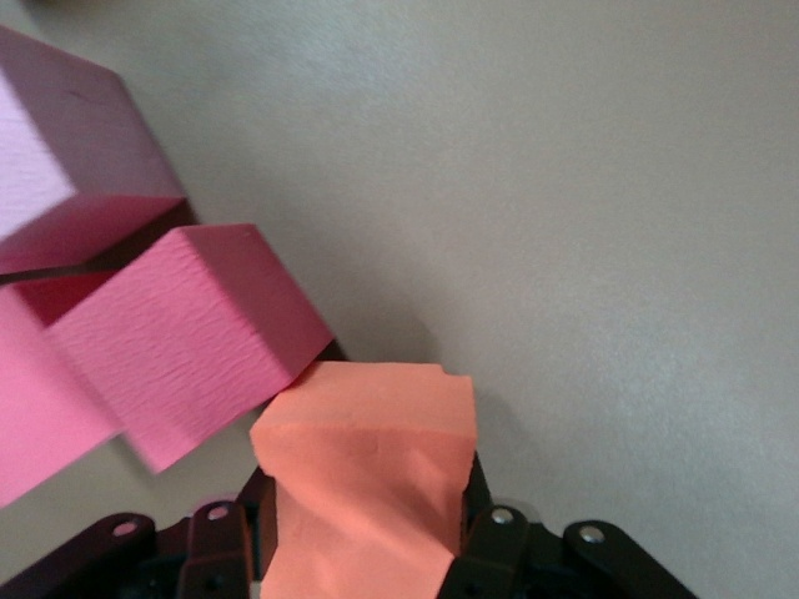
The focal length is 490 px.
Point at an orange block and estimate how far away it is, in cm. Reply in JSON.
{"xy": [365, 443], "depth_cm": 12.8}
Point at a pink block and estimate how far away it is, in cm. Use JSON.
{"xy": [204, 330], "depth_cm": 15.3}
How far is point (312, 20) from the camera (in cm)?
18.9
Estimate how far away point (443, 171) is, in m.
0.194
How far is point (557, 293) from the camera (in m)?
0.197
